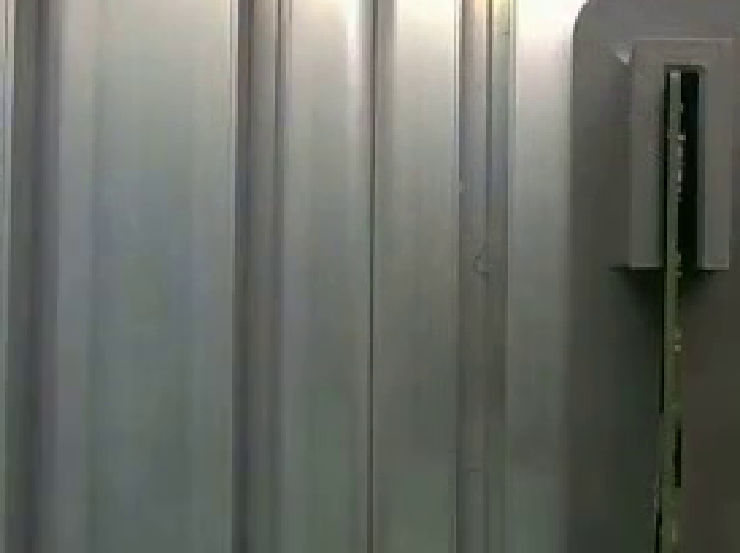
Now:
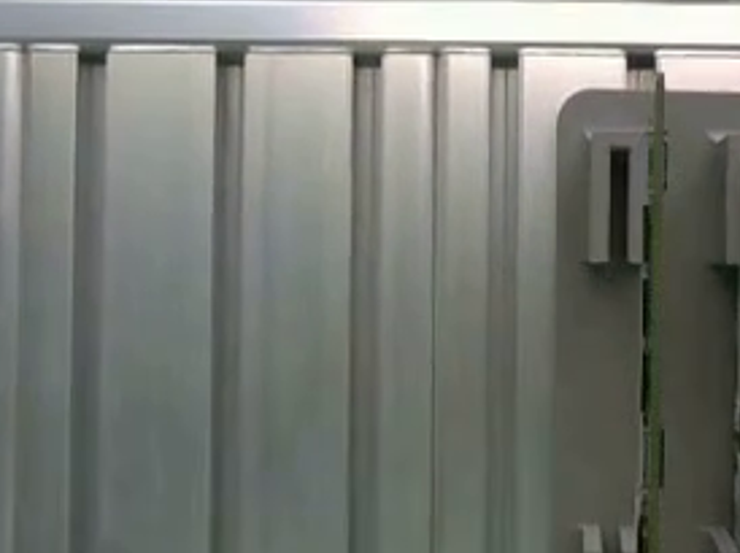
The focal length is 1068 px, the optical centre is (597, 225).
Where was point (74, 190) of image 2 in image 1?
out of view
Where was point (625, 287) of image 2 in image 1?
[685, 308]
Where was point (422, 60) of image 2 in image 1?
out of view
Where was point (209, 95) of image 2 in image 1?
out of view
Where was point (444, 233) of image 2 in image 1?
[387, 218]
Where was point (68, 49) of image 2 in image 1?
out of view
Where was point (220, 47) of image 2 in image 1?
out of view
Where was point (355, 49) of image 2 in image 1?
out of view
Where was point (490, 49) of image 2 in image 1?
out of view
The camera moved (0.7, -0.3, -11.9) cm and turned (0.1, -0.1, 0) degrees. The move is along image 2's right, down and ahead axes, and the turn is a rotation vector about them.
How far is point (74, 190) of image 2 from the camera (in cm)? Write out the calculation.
In image 1: out of view, so can't triangulate
Estimated depth ≈ 30.5 cm
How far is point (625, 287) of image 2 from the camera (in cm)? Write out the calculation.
In image 1: (685, 308)
Lens distortion: small
Corrected for the turn = (685, 308) rotated by (-0.1, 0.1, 0) degrees = (687, 310)
Parallax in x = 687 − 625 = 62 px
Pixels from centre = 687 − 597 = 90 px
Depth = (focal length × move right − pixels from centre × move ahead) ÷ parallax = (1068 × 0.7 − 90 × (-11.9)) ÷ 62 = (747.6 − (-1071)) ÷ 62 = 1818.6 ÷ 62 = 29.3 cm
